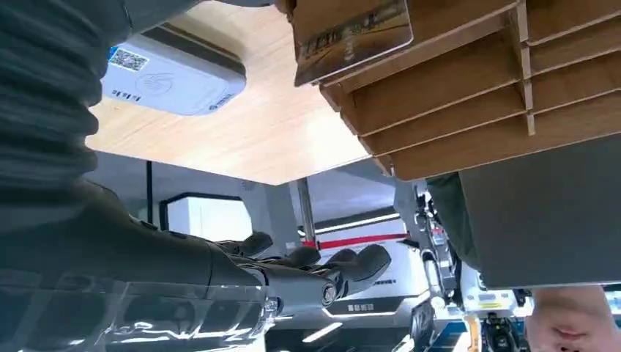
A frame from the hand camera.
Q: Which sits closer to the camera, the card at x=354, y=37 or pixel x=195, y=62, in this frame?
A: the card at x=354, y=37
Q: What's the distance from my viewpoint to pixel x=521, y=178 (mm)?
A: 289 millimeters
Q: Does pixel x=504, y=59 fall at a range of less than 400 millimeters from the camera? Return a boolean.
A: true
